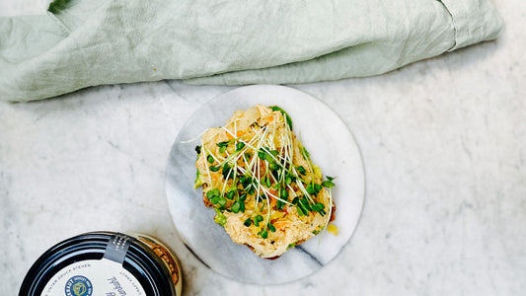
- check: width of the round white ceramic plate < 0.4 metres? Write 1 for yes and 0 for no.
- 1
- How far is the round white ceramic plate from me, looking through this camera? Report lengths in m.
- Roughly 0.471 metres.
